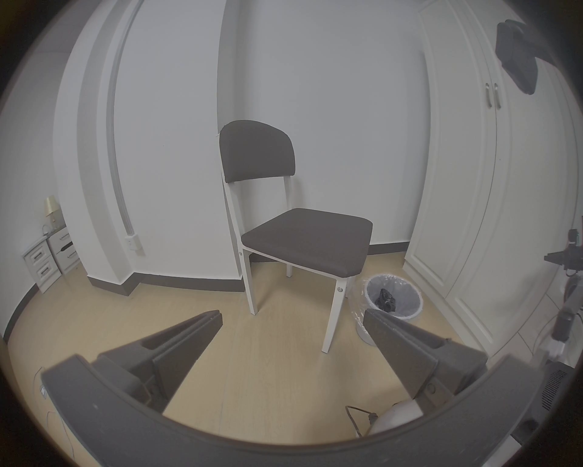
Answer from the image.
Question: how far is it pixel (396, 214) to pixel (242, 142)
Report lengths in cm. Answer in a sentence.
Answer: Going straight from pixel (396, 214) to pixel (242, 142) covers 109.6 cm.

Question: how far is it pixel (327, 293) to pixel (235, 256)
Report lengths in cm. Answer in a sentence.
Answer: Going straight from pixel (327, 293) to pixel (235, 256) covers 52.4 cm.

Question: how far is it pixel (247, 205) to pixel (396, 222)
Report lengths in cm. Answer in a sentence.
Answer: Going straight from pixel (247, 205) to pixel (396, 222) covers 105.4 cm.

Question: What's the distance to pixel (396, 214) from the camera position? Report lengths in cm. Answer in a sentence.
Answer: The z-distance from the camera to pixel (396, 214) is 101.1 cm.

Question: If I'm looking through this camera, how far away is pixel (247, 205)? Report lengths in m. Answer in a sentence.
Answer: The estimated depth of pixel (247, 205) from the camera is 0.916 m.

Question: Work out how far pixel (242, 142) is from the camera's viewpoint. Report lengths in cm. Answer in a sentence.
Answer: The camera sees pixel (242, 142) at a depth of 42.8 cm.

